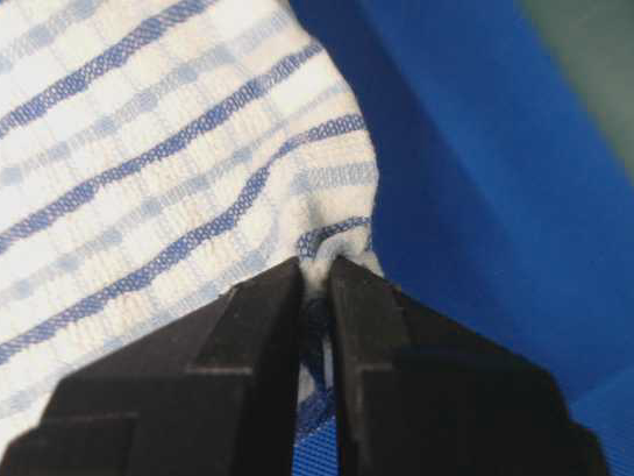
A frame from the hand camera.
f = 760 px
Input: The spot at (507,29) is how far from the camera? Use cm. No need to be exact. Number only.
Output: 27
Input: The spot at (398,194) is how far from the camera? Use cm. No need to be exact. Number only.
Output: 24
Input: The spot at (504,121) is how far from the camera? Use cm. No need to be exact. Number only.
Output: 25
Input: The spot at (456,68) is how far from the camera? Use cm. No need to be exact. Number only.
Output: 26
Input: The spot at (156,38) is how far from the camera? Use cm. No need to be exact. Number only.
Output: 20
